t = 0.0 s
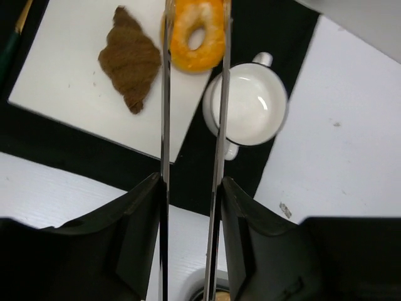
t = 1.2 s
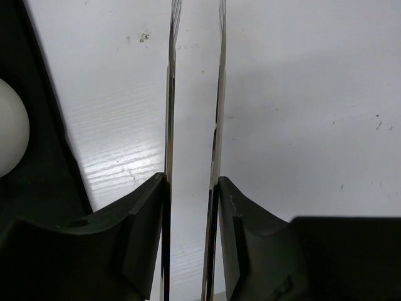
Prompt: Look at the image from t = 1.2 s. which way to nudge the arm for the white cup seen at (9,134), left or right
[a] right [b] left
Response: b

